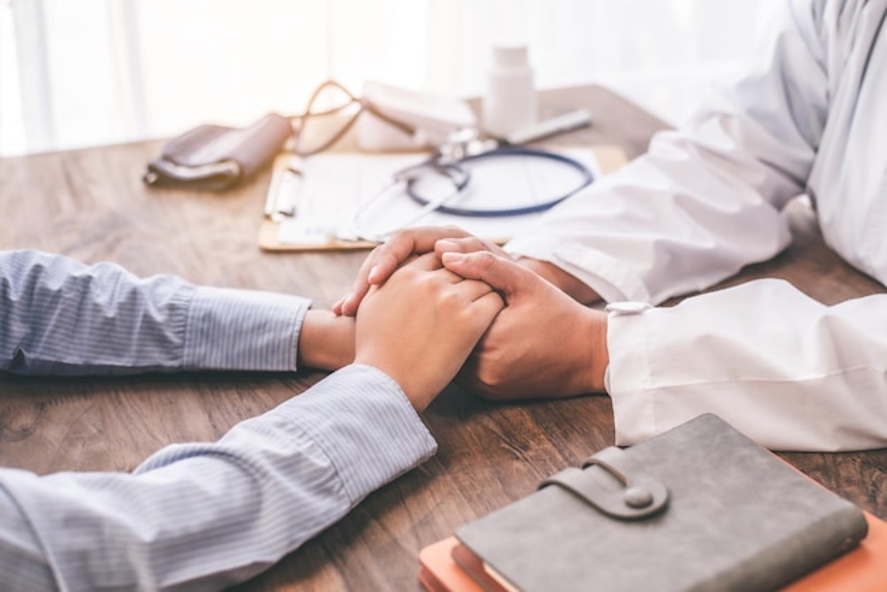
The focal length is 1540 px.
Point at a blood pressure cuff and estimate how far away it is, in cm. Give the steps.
Position in the image: (218, 155)
Opposite edges: (142, 177), (291, 132)
Apparent size = √((291 − 142)² + (177 − 132)²) = 156 px
True size ≈ 13.6 cm
Depth = focal length × true size / apparent size = 1540 × 13.6 / 156 = 134.3 cm
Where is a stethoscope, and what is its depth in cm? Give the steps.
Position in the image: (459, 181)
Opposite edges: (337, 232), (581, 162)
Apparent size = √((581 − 337)² + (232 − 162)²) = 254 px
True size ≈ 21.8 cm
Depth = focal length × true size / apparent size = 1540 × 21.8 / 254 = 132.2 cm
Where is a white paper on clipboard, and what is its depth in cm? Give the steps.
Position in the image: (388, 207)
Opposite edges: (269, 198), (598, 173)
Apparent size = √((598 − 269)² + (198 − 173)²) = 330 px
True size ≈ 27.8 cm
Depth = focal length × true size / apparent size = 1540 × 27.8 / 330 = 129.7 cm
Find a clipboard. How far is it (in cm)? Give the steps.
Position in the image: (354, 184)
Opposite edges: (267, 207), (624, 162)
Apparent size = √((624 − 267)² + (207 − 162)²) = 360 px
True size ≈ 30.3 cm
Depth = focal length × true size / apparent size = 1540 × 30.3 / 360 = 129.6 cm
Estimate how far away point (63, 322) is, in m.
1.064
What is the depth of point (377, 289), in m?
1.078
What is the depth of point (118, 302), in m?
1.076
